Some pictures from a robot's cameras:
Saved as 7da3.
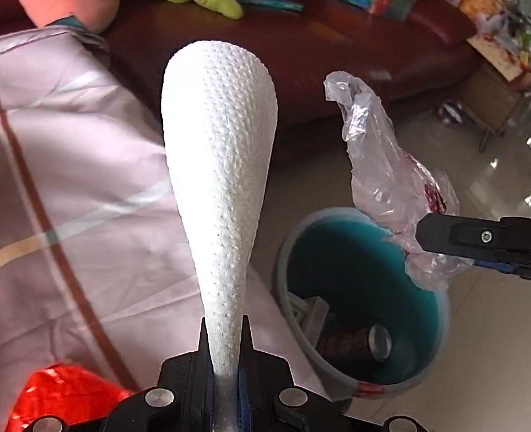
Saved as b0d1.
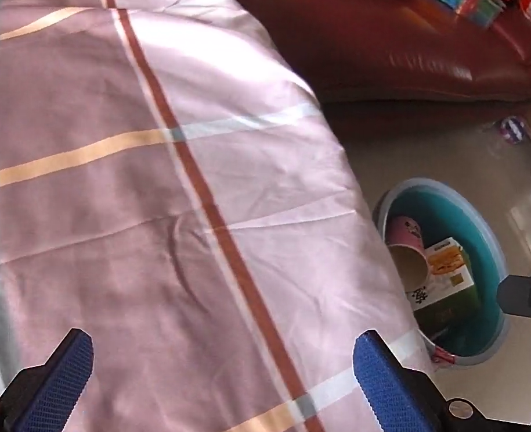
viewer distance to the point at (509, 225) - 1213 mm.
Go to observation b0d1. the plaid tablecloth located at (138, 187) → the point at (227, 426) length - 159 mm.
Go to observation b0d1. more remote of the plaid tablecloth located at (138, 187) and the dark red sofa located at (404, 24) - The dark red sofa.
